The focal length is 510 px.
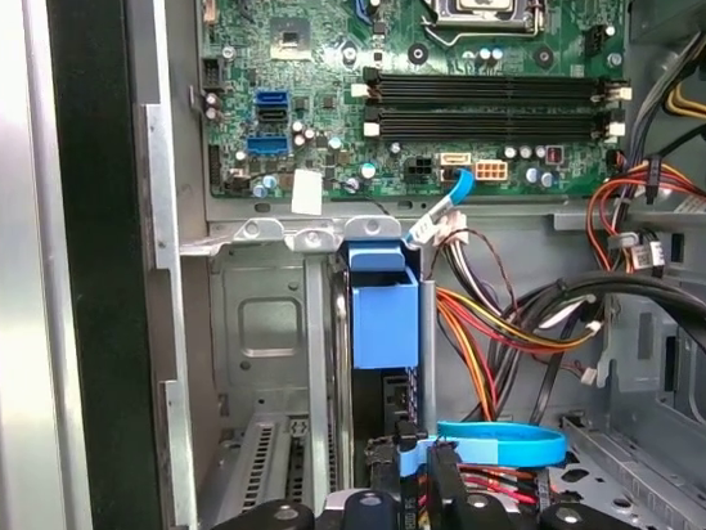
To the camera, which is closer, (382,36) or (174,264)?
(174,264)

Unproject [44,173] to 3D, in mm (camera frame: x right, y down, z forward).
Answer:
(-177, -53, 297)

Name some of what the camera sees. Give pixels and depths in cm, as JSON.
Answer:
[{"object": "green circuit board", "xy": [413, 67], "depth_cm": 29.0}, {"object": "pale case wall", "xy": [1, 268], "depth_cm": 29.9}]

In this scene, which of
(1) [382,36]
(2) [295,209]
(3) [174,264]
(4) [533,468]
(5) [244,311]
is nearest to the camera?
(3) [174,264]

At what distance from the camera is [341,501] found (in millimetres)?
117

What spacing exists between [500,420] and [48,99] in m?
0.33

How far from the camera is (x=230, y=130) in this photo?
11.25 inches

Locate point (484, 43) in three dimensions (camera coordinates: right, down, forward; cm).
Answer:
(7.6, -12.8, 29.1)

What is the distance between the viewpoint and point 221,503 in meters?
0.22

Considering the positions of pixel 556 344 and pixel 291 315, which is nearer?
pixel 556 344

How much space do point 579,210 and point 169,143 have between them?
0.843 ft

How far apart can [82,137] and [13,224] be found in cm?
20.7

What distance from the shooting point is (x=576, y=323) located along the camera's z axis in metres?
0.33

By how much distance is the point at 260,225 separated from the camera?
15.3cm

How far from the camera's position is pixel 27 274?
0.30 m

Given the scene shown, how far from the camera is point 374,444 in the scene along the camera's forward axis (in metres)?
0.16

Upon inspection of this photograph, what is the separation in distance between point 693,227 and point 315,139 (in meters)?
0.20

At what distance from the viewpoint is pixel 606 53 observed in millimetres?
297
